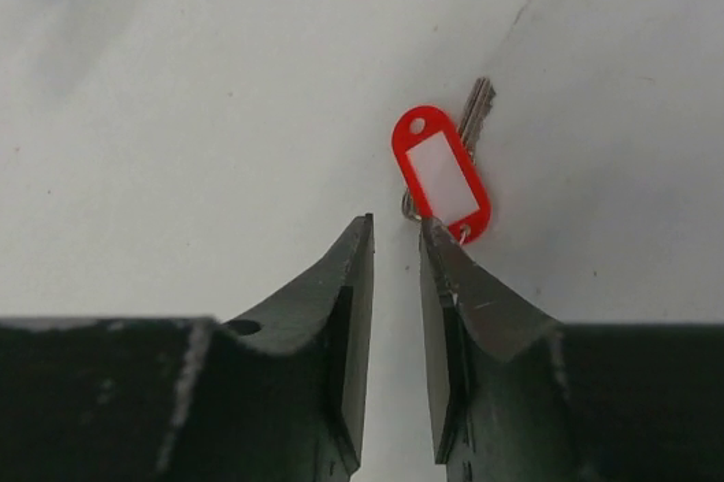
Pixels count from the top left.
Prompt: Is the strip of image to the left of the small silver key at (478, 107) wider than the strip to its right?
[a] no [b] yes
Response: [b] yes

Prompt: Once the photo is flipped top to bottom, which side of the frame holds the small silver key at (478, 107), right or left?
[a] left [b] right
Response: [b] right

